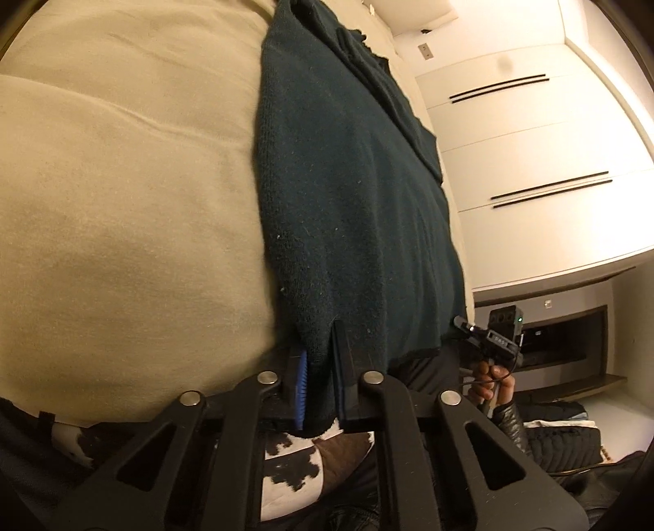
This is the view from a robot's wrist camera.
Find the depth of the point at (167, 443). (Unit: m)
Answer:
0.045 metres
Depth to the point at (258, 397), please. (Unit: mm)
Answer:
63 millimetres
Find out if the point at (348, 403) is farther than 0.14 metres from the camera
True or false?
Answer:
False
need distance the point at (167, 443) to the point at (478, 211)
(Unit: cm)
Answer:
179.9 centimetres
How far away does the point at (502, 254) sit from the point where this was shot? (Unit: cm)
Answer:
131.6 centimetres
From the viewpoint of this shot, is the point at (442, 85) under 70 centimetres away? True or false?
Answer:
False
